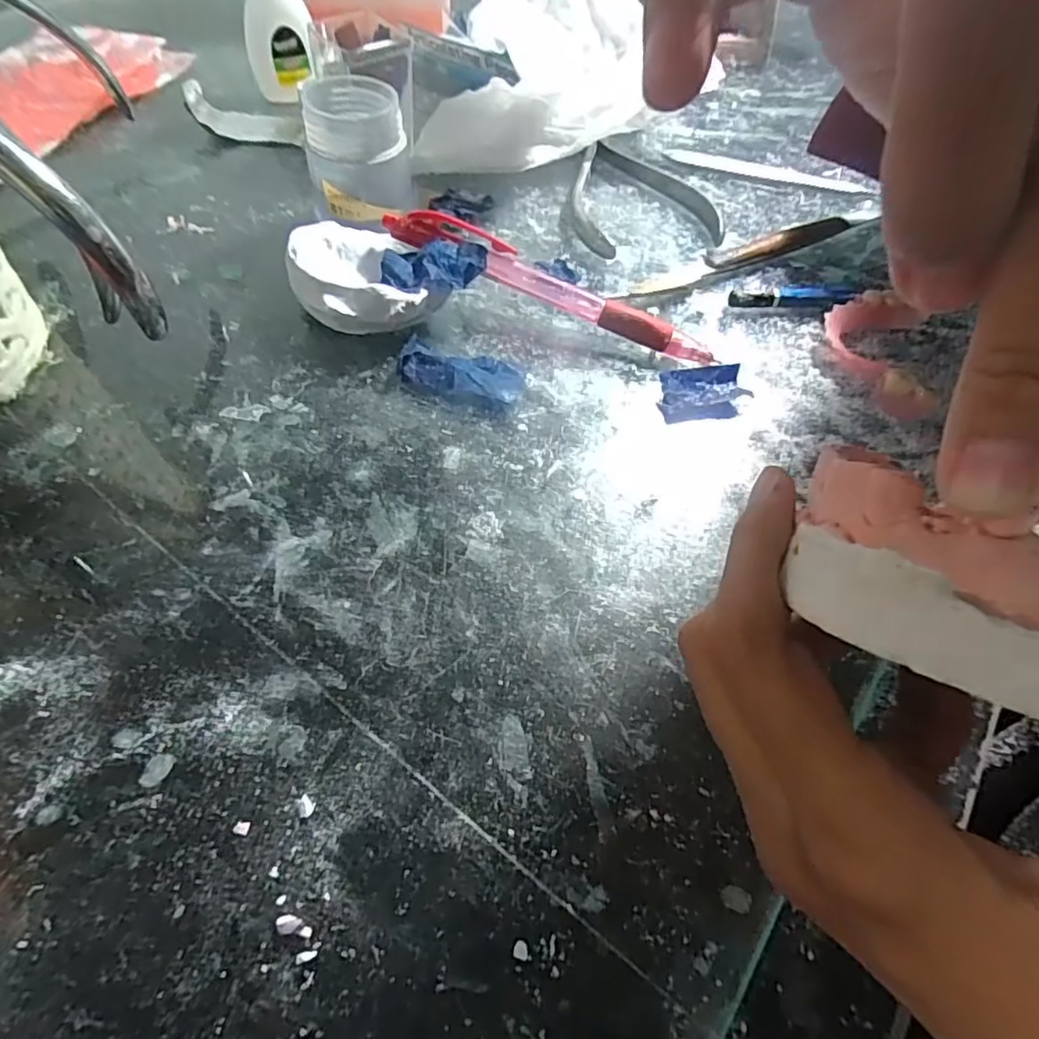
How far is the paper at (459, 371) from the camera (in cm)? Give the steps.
Edge pixels: (398, 360), (522, 392)
True size ≈ 4.7 cm
Apparent size = √((522 - 398)² + (392 - 360)²) = 128 px
Focal length ≈ 600 px
Distance from the camera = focal length · true size / apparent size = 600 · 4.7 / 128 = 22.0 cm
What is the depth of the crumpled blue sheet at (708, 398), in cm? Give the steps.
Edge pixels: (659, 400), (747, 391)
True size ≈ 3.3 cm
Apparent size = √((747 - 659)² + (400 - 391)²) = 88 px
Distance from the camera = focal length · true size / apparent size = 600 · 3.3 / 88 = 22.5 cm
